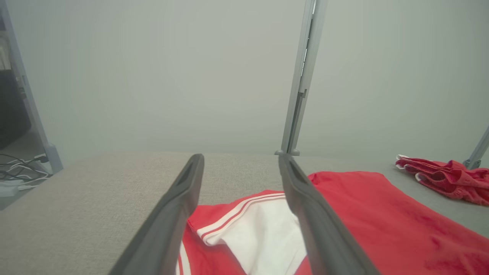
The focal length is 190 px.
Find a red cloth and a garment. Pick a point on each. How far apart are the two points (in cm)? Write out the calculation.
Red cloth: pixel (454, 184), depth ≈ 33.7 cm
Garment: pixel (242, 240), depth ≈ 21.2 cm
Gap in the image plane ≈ 40.6 cm
Depth gap = 33.7 − 21.2 = 12.5 cm
Distance = √(gap in the image plane² + depth gap²) = √(40.6² + 12.5²) = 42.5 cm
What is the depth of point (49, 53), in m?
0.599
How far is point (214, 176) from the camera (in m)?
0.369
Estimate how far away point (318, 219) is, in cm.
6.6
